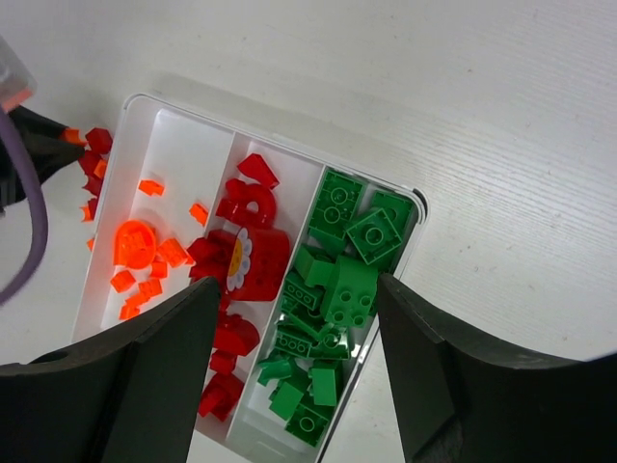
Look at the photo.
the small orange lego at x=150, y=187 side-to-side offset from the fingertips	Left by 14.3 cm
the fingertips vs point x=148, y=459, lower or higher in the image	Higher
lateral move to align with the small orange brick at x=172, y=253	Left by 12.3 cm
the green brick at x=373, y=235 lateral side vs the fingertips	Right
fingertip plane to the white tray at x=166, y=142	21.7 cm
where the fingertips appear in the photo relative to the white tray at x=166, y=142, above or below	Below
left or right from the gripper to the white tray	Left
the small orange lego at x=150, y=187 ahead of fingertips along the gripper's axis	18.0 cm
